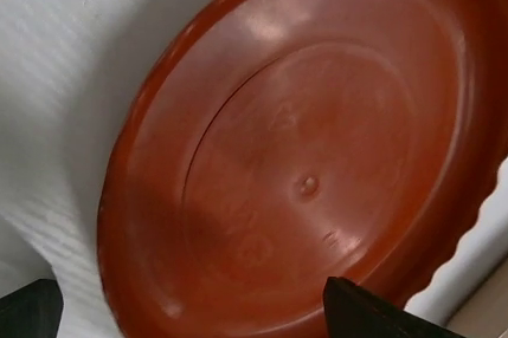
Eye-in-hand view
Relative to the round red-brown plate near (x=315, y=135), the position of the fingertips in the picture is lower.
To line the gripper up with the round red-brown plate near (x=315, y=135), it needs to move 0.04 m right.
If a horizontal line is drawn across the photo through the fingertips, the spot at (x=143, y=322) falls below it.
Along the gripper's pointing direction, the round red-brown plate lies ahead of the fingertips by 0.05 m.
